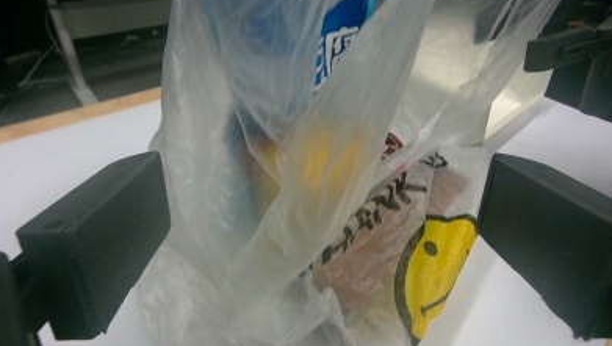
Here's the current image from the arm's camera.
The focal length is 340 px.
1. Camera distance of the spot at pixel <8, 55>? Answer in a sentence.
The range from the camera to the spot at pixel <8, 55> is 1580mm.
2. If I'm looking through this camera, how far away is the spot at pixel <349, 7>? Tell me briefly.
The spot at pixel <349, 7> is at a depth of 259mm.
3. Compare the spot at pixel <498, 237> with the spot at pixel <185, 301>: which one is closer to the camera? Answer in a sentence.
Of the spot at pixel <498, 237> and the spot at pixel <185, 301>, the lower depth value goes to the spot at pixel <498, 237>.
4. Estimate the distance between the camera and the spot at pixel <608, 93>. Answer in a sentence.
The camera is separated from the spot at pixel <608, 93> by 283mm.
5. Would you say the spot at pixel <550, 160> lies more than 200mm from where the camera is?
Yep
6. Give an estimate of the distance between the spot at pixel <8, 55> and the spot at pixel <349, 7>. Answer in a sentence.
The distance from the spot at pixel <8, 55> to the spot at pixel <349, 7> is 1996mm.
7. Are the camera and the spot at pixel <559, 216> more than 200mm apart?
Nope
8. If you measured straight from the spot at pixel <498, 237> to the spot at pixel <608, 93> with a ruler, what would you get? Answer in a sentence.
As the crow flies, the spot at pixel <498, 237> to the spot at pixel <608, 93> is 289mm.
